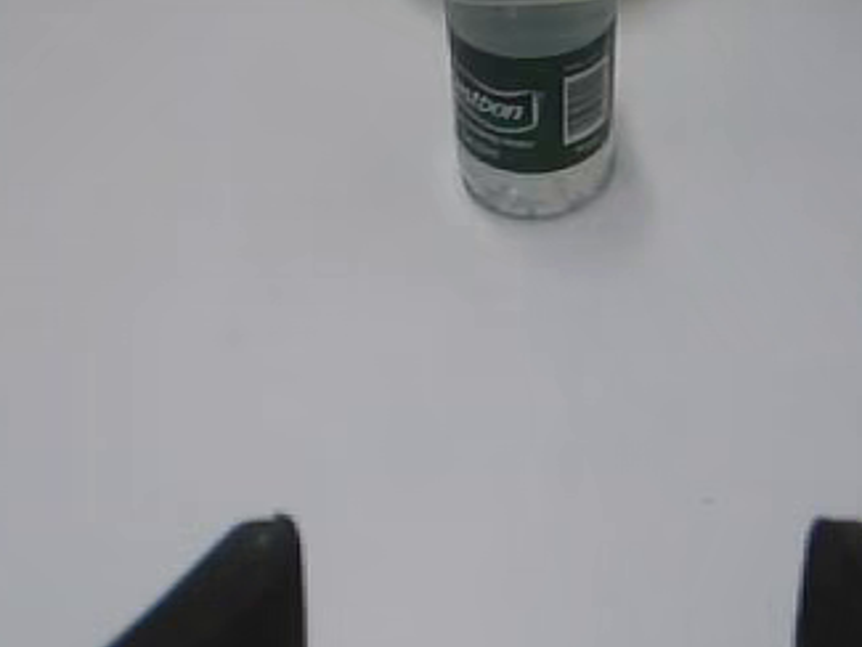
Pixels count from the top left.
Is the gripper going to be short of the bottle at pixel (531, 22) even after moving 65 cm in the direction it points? No.
